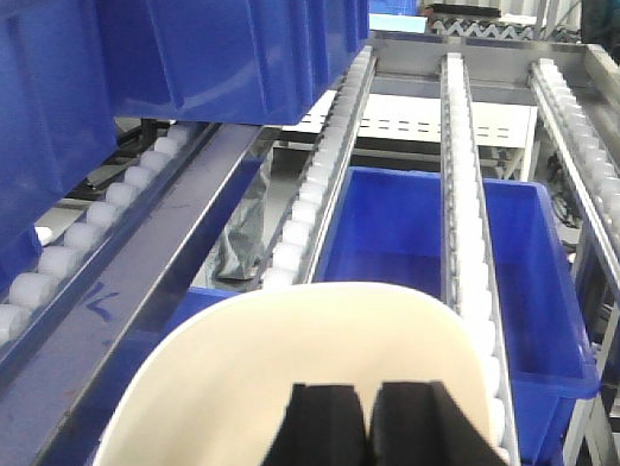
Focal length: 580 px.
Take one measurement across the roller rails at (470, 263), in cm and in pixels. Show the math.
Physical size ~ 4.0 cm
Edge pixels: (442, 267), (493, 260)
Size in pixels = sqrt((493 - 442)**2 + (267 - 260)**2) = 51 px
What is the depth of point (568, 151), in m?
0.713
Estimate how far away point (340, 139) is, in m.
0.668
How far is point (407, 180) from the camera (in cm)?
119.3
